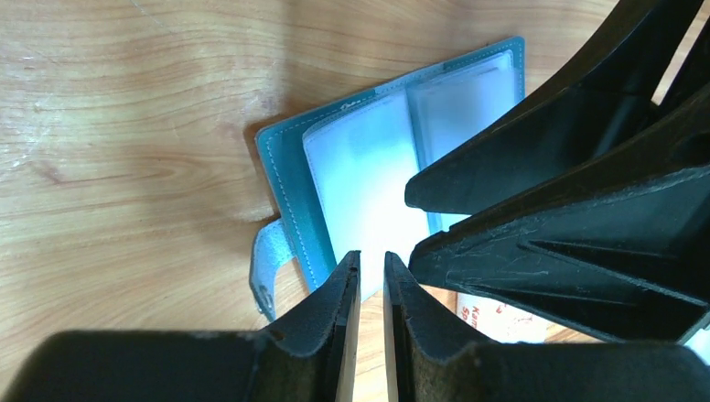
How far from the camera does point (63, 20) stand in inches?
4.94

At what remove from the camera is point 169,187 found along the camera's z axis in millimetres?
155

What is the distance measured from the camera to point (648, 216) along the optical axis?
0.102m

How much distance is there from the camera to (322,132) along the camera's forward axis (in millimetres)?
163

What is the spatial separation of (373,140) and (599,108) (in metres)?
0.090

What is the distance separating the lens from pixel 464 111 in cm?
20.1

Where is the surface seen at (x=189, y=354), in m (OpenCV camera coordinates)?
(-0.014, 0.013, 0.033)

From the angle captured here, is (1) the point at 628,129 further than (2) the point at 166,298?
No

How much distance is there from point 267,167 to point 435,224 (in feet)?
0.337

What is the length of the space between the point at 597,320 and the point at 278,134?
13.1cm

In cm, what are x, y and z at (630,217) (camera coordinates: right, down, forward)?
(7.5, 0.4, 10.3)

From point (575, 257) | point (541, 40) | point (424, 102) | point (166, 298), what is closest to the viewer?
point (575, 257)

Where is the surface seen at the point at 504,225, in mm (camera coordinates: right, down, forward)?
(42, 7, 109)

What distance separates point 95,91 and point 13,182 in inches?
1.54

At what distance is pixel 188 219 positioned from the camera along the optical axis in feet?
0.533

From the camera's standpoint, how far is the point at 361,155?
17.8cm

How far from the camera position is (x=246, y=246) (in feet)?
0.584

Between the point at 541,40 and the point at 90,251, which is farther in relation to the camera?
the point at 541,40

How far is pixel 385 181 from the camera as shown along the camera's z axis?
0.625ft

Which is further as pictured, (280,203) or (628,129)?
(280,203)

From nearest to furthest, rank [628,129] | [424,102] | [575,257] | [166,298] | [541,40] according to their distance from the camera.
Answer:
1. [575,257]
2. [628,129]
3. [166,298]
4. [424,102]
5. [541,40]

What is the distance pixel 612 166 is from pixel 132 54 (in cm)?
15.0

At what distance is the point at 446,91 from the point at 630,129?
0.084 m
